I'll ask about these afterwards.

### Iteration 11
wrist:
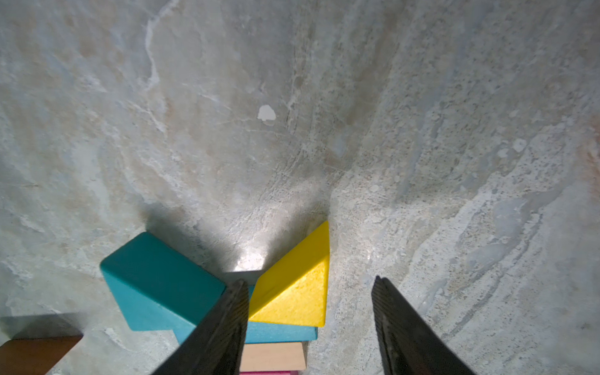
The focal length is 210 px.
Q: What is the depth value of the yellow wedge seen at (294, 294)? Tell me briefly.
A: It's roughly 101 mm from the lens.
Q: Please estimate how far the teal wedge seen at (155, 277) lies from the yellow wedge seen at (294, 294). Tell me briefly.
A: approx 72 mm
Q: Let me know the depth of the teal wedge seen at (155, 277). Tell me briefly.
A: Looks like 112 mm.

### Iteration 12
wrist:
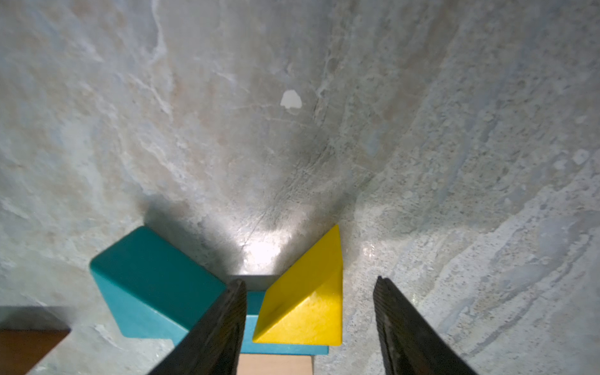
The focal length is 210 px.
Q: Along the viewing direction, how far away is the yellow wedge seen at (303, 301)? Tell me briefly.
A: About 87 mm.
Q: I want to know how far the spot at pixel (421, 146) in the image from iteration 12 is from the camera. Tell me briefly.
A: About 91 mm.
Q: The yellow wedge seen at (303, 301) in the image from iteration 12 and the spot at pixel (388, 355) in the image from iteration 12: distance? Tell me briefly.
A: roughly 38 mm
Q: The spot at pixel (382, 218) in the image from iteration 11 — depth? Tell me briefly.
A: Around 116 mm.
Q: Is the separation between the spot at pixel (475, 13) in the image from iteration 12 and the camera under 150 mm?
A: Yes.
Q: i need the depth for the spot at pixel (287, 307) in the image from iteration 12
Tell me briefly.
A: Roughly 90 mm from the viewpoint.
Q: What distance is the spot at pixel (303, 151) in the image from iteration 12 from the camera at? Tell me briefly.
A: The camera is 95 mm from the spot at pixel (303, 151) in the image from iteration 12.
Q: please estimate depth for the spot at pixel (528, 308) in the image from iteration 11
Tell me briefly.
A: Depth: 128 mm.
